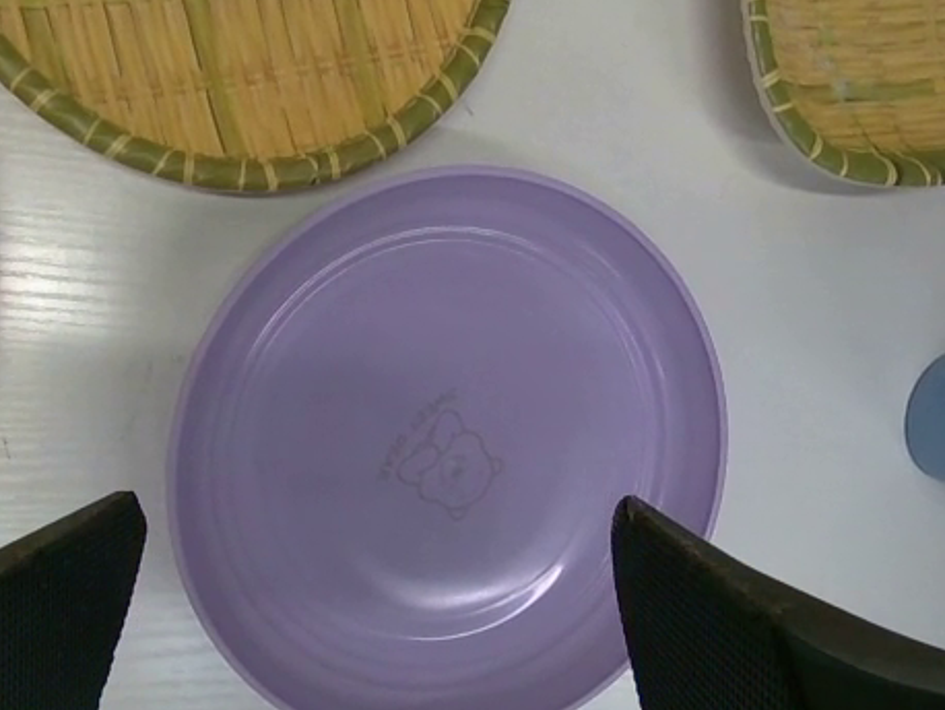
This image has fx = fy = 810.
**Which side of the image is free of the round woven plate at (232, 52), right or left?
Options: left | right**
right

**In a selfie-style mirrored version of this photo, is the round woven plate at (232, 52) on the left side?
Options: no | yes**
no

